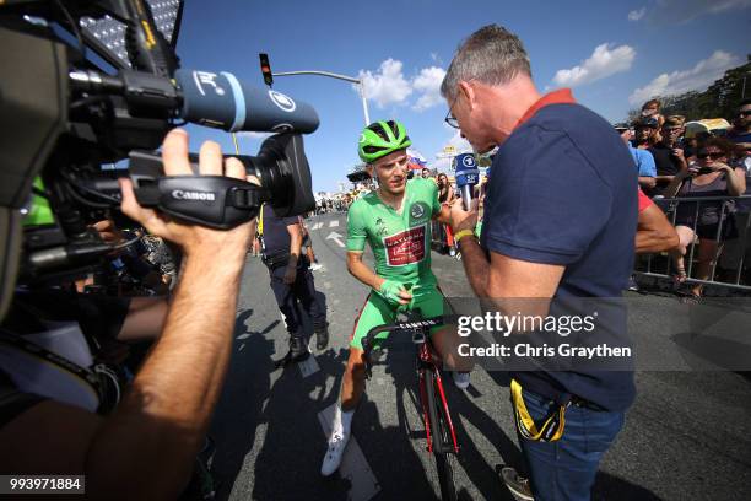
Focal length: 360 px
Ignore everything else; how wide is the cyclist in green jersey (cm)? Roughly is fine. 40
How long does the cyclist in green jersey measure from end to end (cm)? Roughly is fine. 172
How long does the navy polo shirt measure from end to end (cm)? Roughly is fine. 71
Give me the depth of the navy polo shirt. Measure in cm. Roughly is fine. 81
